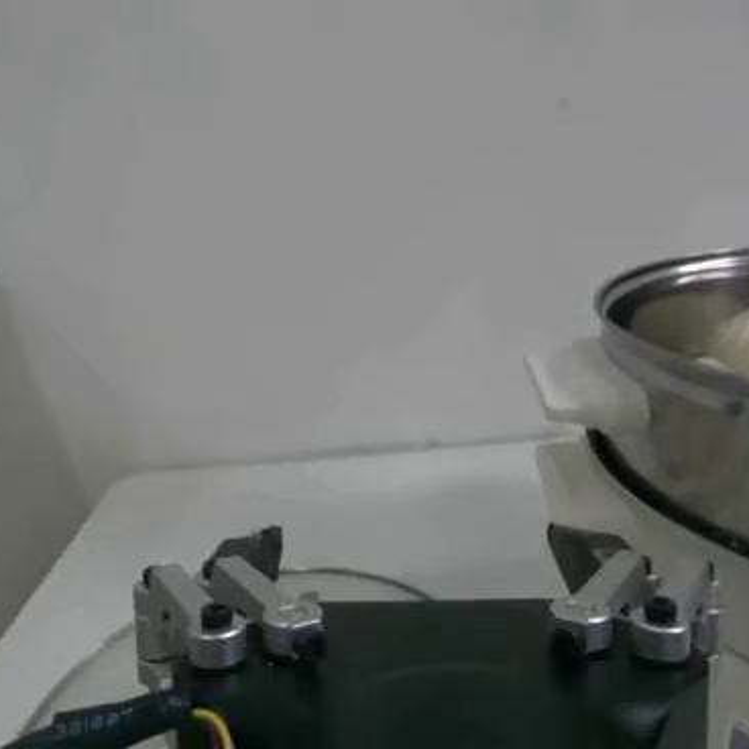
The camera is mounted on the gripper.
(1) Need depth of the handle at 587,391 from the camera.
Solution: 30.9 cm
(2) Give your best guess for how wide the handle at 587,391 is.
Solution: 4.1 cm
